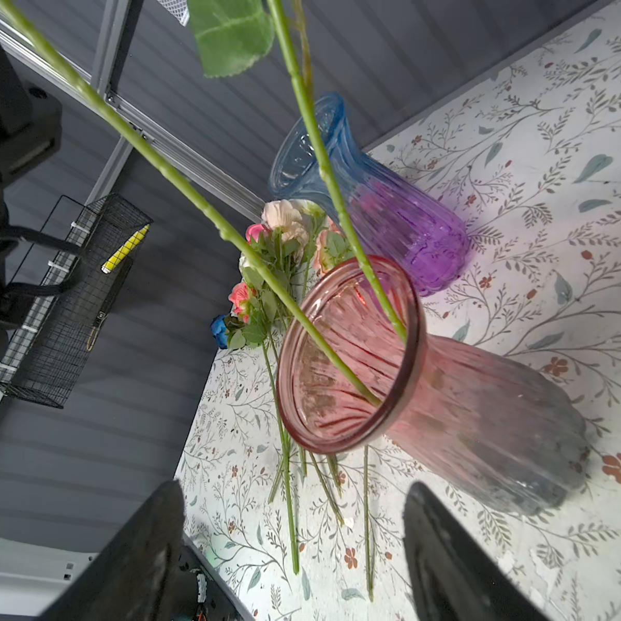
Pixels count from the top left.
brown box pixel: Not in view
